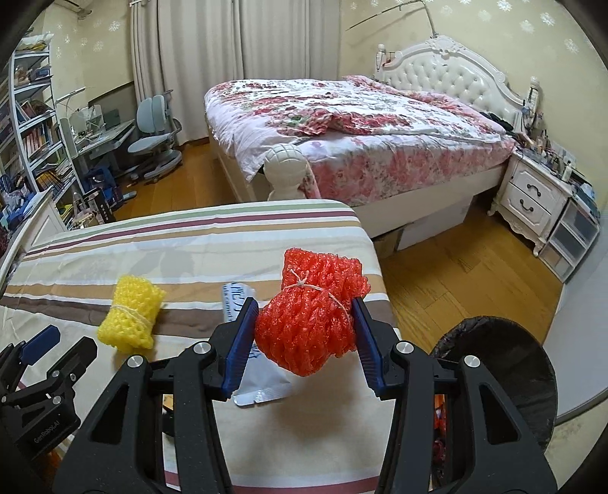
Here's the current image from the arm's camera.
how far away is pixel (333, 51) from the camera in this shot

Depth: 7.4 feet.

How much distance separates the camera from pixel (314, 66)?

I'd estimate 7.6 feet.

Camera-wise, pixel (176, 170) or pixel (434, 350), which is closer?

Pretty sure it's pixel (434, 350).

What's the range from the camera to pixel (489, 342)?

Roughly 0.8 feet.

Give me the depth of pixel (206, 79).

Its depth is about 6.3 feet.

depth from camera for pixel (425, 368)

About 0.2 feet from the camera.

